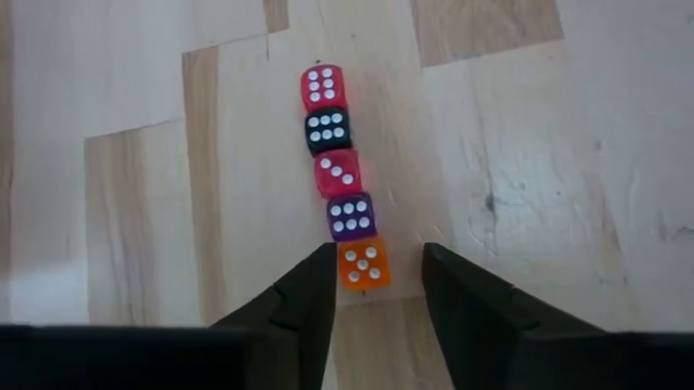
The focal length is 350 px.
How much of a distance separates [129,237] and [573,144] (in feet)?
0.50

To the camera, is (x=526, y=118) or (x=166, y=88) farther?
(x=166, y=88)

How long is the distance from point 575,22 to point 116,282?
0.18 metres

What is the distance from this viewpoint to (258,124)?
12.6cm

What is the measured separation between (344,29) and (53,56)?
0.399 feet

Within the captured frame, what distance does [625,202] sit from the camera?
10.4 centimetres

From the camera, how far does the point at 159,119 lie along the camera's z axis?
0.436ft

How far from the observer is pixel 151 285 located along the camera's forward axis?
125mm

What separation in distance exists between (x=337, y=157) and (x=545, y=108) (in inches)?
2.66

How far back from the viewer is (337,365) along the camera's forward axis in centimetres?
11.1

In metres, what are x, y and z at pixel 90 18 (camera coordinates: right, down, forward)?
(-0.107, -0.073, 0.144)

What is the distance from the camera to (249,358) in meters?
0.04

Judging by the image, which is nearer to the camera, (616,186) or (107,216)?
(616,186)

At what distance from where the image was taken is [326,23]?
0.13 meters

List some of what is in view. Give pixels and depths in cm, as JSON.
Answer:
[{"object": "orange tiny die", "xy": [365, 265], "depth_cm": 10.3}]

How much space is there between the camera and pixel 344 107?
11.3cm

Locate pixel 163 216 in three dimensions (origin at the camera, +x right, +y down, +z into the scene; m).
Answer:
(-0.068, 0.007, 0.128)
